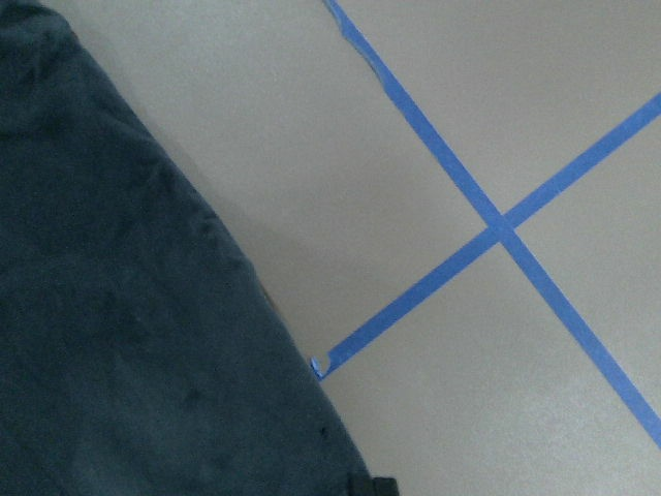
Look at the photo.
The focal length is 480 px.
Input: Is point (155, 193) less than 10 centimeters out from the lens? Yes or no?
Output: no
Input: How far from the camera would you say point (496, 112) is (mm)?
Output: 274 millimeters
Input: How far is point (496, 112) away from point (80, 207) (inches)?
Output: 9.3 inches
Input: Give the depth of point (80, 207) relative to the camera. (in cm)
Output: 25.5 centimeters
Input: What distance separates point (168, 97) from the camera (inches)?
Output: 10.7 inches
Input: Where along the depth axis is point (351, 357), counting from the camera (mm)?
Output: 262 millimeters
